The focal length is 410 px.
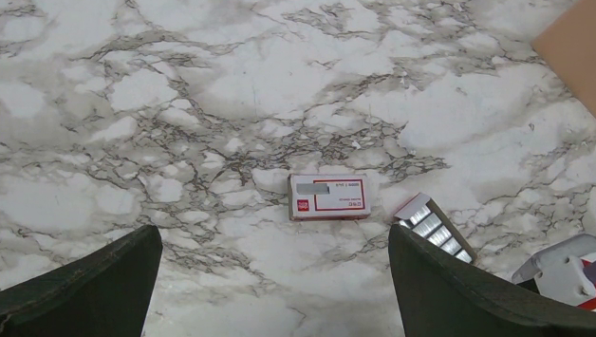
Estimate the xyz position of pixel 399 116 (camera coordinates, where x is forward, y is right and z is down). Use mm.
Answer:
(399, 97, -50)

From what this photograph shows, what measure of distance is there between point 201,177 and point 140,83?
10.6 centimetres

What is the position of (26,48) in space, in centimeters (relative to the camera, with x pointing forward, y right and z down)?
(37.0, -24.7, -10.8)

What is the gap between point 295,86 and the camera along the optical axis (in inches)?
15.50

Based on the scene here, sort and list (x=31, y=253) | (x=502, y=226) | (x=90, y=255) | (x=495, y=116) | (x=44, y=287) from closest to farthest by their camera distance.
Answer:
(x=44, y=287) → (x=90, y=255) → (x=31, y=253) → (x=502, y=226) → (x=495, y=116)

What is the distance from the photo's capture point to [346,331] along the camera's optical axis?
331 millimetres

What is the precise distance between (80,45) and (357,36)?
0.265 m

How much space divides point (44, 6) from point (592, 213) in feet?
1.830

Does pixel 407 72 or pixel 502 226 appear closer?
pixel 502 226

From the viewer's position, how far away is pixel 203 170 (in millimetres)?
357

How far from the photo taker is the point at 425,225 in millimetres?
361

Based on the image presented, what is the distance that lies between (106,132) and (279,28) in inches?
7.53

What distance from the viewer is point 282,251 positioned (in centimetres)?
34.4

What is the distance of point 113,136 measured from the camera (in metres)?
0.356

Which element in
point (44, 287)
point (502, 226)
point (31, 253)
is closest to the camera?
point (44, 287)

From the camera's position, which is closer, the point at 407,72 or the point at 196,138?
the point at 196,138

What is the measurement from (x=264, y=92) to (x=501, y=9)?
0.283 meters

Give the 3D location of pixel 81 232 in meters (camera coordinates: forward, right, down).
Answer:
(0.328, -0.176, 0.052)

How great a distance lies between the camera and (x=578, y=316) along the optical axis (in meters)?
0.070

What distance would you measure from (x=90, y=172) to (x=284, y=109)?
0.177m

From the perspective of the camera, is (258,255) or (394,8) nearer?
(258,255)

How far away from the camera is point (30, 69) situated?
36.4 centimetres

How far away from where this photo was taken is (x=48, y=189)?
0.335 metres
